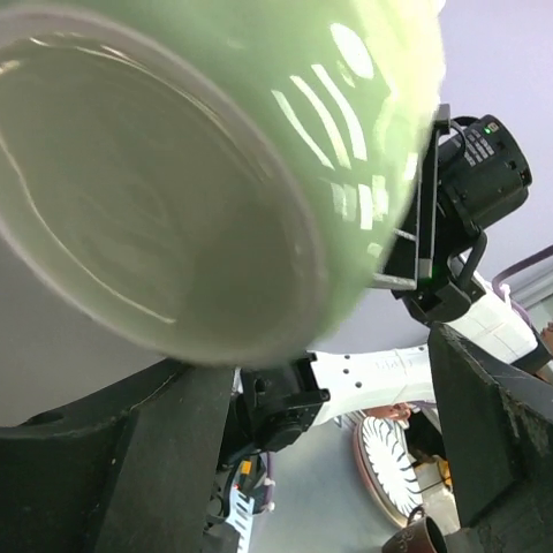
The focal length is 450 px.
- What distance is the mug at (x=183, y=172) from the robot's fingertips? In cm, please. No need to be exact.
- 9 centimeters
